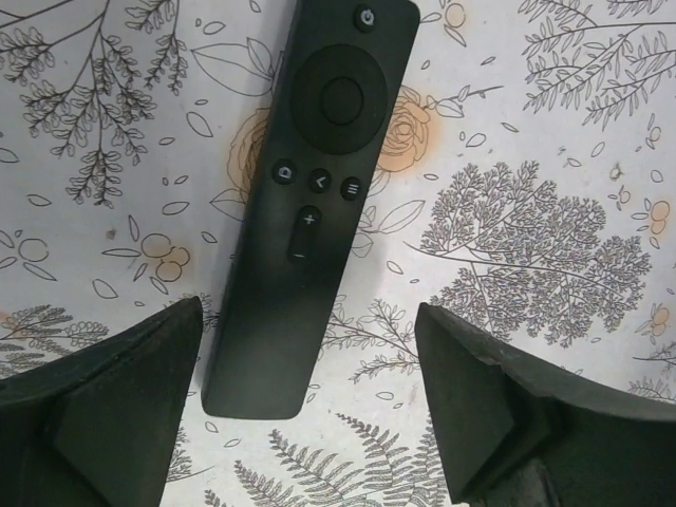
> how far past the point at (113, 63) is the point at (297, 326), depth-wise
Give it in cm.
3.4
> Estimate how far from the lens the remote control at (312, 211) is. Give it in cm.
14.8
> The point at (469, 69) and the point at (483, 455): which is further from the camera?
point at (469, 69)
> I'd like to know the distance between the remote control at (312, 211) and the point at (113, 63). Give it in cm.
7.3
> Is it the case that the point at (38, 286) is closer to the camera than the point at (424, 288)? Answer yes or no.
yes
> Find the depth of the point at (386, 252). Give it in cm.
17.7
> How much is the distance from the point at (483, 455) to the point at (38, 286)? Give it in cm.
13.7
